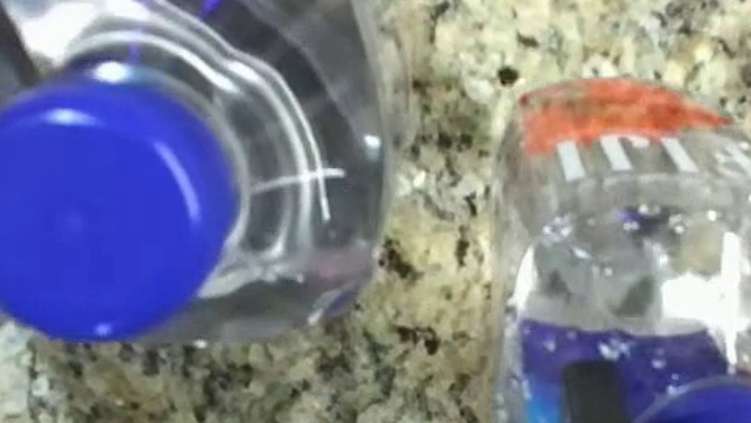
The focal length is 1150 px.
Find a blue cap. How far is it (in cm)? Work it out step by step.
Position in the image: (95, 186)
Opposite edges: (34, 328), (149, 85)
Size in the image = √((149 − 34)² + (328 − 85)²) = 269 px
Actual size ≈ 3.1 cm
Depth = focal length × actual size / size in the image = 1150 × 3.1 / 269 = 13.3 cm
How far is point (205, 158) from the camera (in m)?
0.14
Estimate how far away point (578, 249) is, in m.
0.20
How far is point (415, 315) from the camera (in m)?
0.33
